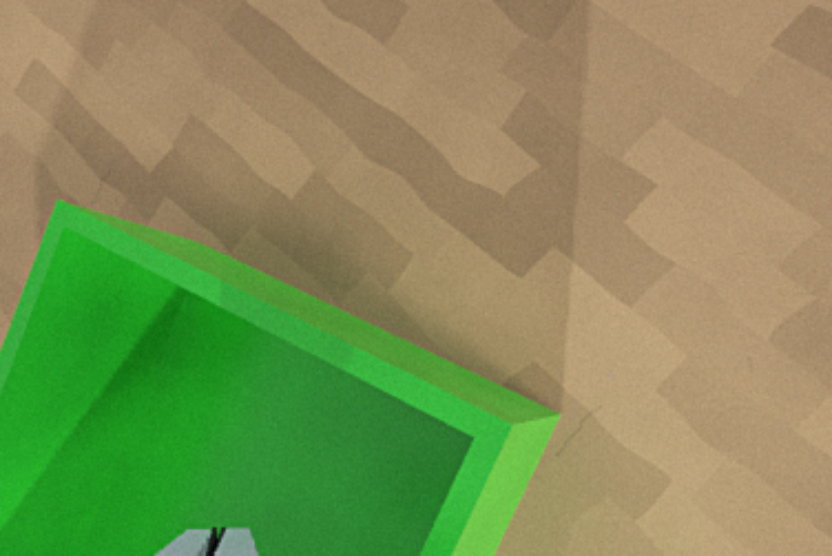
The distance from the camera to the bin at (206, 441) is twenty centimetres.
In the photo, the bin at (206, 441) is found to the left of the gripper.
